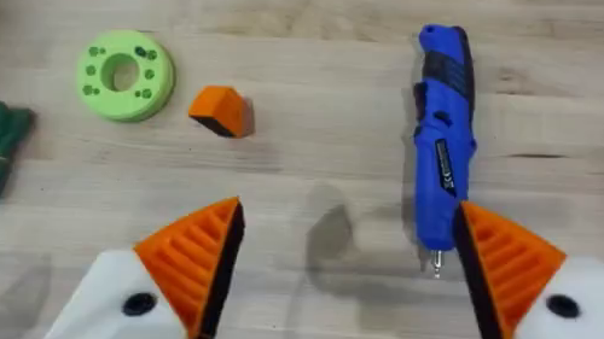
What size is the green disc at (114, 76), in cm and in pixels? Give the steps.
True size ≈ 9.0 cm
Edges: (77, 76), (173, 76)
Apparent size = 173 − 77 = 96 px
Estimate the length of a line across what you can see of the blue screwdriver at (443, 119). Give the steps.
True size ≈ 19.9 cm
Edges: (443, 26), (445, 250)
Apparent size = √((445 − 443)² + (250 − 26)²) = 224 px
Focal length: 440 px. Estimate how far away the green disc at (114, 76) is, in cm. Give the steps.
Depth = focal length × true size ÷ apparent size = 440 × 9.0 ÷ 96 = 41.2 cm
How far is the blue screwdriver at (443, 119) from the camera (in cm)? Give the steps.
Depth = focal length × true size ÷ apparent size = 440 × 19.9 ÷ 224 = 39.1 cm
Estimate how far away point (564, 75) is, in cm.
42.4
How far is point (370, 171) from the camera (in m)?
0.423
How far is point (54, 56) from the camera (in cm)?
44.6
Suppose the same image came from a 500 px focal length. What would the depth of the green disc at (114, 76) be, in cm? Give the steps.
Depth = focal length × true size ÷ apparent size = 500 × 9.0 ÷ 96 = 46.9 cm
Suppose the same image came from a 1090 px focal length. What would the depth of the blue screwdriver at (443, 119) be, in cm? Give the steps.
Depth = focal length × true size ÷ apparent size = 1090 × 19.9 ÷ 224 = 96.8 cm
